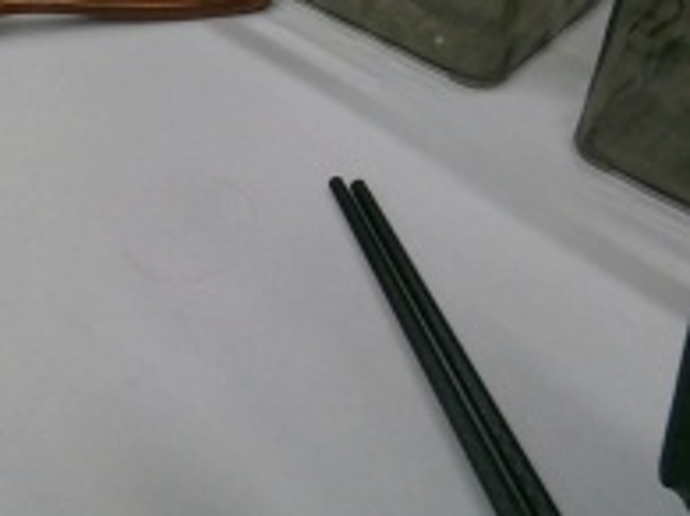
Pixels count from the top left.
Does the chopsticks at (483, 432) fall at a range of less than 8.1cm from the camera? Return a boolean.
False

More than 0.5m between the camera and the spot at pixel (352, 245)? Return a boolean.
False

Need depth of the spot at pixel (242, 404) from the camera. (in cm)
The depth is 18.0cm.

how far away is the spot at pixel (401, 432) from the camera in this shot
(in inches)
It's roughly 6.9in from the lens.

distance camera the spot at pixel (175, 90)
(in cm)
25.4cm, roughly.

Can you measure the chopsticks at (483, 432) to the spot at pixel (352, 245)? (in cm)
It's about 6.2cm.

